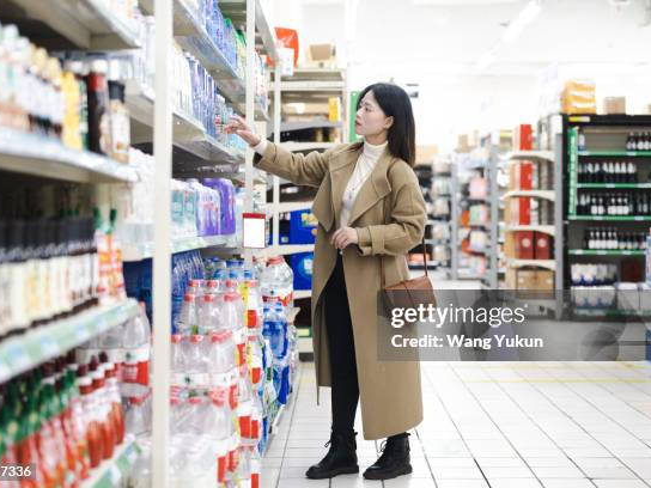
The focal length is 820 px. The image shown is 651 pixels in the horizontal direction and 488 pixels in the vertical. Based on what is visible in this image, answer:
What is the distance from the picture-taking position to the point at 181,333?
10.2 feet

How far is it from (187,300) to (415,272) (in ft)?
48.7

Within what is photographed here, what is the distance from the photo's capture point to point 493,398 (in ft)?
19.3

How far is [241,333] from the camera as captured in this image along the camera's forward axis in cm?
320

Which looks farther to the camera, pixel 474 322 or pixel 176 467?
pixel 474 322

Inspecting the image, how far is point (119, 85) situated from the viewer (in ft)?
7.08

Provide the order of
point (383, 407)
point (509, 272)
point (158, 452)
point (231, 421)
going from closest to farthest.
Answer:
point (158, 452)
point (231, 421)
point (383, 407)
point (509, 272)

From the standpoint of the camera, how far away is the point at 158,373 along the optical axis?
91.0 inches

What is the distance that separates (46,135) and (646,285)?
24.2ft

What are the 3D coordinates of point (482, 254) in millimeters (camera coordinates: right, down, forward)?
(3172, 205, 16683)

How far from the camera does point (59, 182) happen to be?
7.37ft

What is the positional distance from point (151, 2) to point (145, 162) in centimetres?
58

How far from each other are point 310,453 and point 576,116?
6797 mm

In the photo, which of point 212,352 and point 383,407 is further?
point 383,407

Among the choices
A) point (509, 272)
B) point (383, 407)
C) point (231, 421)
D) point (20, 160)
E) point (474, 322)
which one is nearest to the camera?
point (20, 160)

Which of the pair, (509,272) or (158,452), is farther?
(509,272)

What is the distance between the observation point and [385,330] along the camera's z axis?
377 centimetres

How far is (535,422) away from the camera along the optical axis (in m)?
5.15

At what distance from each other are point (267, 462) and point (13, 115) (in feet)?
10.1

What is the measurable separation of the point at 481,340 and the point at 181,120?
19.5ft

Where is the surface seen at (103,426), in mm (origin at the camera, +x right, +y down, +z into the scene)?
(-553, 455, 2045)

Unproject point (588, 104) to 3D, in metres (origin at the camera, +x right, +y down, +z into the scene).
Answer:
(3.15, -1.67, 9.95)

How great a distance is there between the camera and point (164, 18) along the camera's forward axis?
7.54 feet
